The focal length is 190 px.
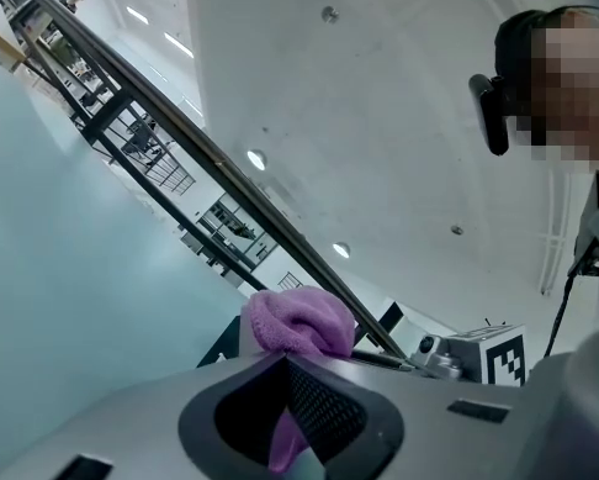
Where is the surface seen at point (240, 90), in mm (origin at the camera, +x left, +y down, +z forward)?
(1092, -2937, 3017)

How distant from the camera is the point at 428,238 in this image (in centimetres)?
328.4

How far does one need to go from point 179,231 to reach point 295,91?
5845 millimetres

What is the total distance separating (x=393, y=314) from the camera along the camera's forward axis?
15.580ft

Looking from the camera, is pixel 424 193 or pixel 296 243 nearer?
pixel 296 243

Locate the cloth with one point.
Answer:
(296,320)

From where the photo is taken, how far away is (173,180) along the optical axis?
484.3 centimetres

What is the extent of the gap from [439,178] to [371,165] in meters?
1.206

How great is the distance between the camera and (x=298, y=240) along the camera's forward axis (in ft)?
2.283

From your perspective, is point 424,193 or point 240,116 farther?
point 240,116

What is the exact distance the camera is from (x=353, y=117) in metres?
2.782

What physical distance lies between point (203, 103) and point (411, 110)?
373.7 cm

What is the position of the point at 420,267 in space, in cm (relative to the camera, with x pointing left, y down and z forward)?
(-280.8, 58.5, 385.5)

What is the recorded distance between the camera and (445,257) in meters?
3.199

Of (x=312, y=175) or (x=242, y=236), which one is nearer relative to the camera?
(x=312, y=175)

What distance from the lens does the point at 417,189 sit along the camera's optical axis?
9.398 ft

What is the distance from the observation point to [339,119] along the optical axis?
2.951m

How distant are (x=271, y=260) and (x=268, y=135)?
5014 mm
